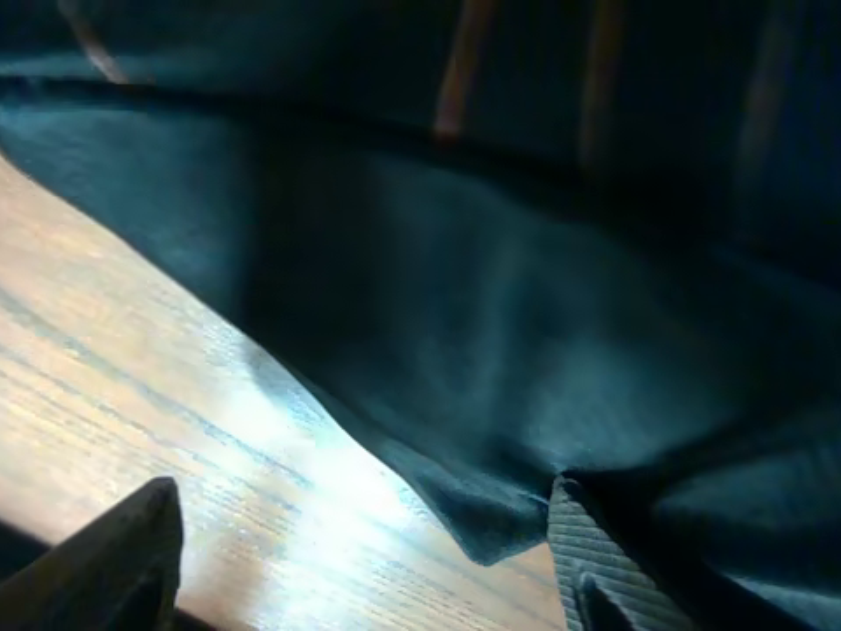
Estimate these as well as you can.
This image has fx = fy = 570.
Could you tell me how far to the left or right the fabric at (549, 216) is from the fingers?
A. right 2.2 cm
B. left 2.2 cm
A
